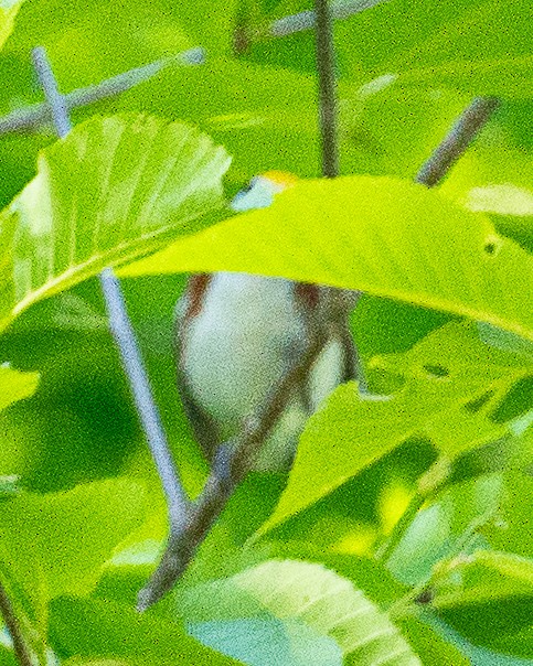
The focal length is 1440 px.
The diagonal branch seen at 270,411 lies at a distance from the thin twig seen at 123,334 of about 8.8 cm.
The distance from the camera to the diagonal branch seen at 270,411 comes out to 38.1 cm.
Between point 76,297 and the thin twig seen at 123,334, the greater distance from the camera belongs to point 76,297.
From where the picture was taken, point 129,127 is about 30.1 cm away.
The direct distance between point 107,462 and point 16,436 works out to 3.8 cm.
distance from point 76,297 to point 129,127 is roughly 26.2 cm
